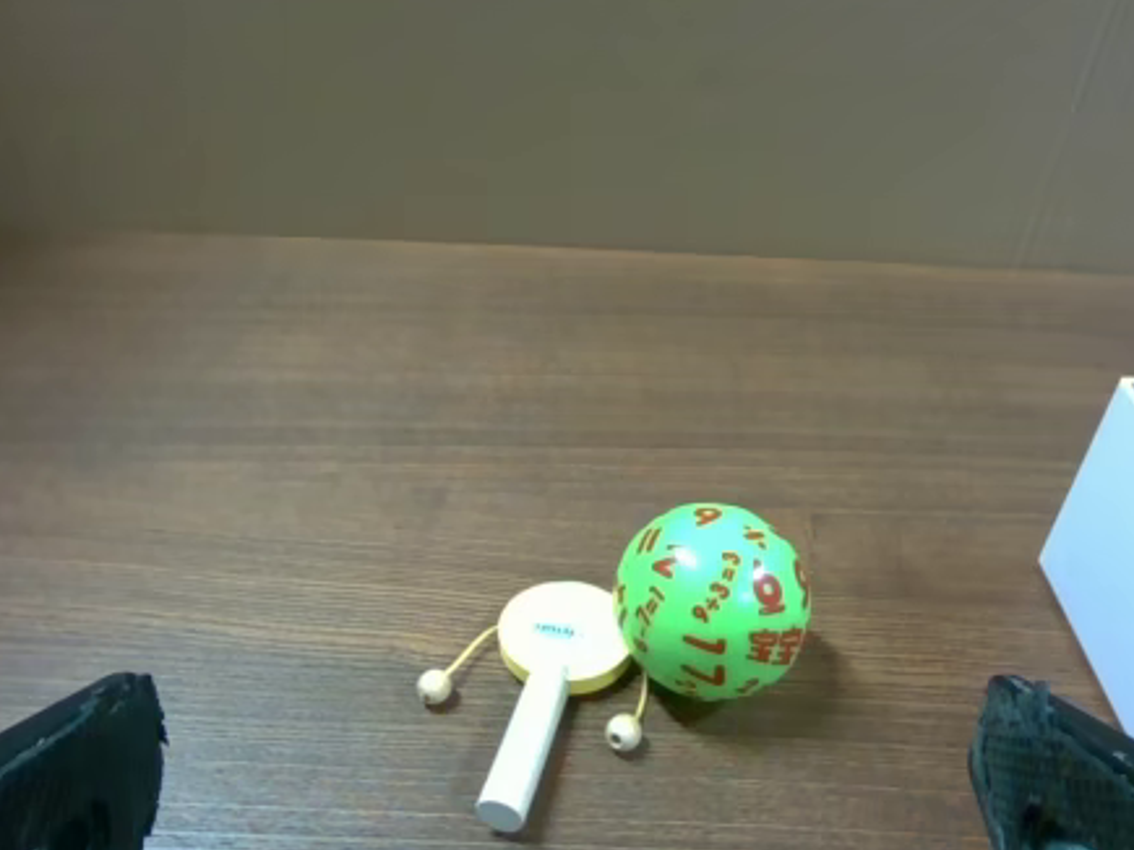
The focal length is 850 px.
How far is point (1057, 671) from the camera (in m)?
0.310
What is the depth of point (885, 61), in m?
0.537
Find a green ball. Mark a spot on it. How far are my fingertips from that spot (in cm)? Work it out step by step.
Where the fingertips would meet: at (563, 716), depth ~ 9.5 cm
Green ball: at (712, 582), depth ~ 26.2 cm
Forward = object depth - fingertip depth = 26.2 - 9.5 = 16.7 cm
Right of the fingertips ~ 4.5 cm
Down from the fingertips ~ 1.8 cm
Total distance = sqrt(forward**2 + right**2 + down**2) = sqrt(16.7**2 + 4.5**2 + 1.8**2) = 17.4 cm
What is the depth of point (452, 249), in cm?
62.3
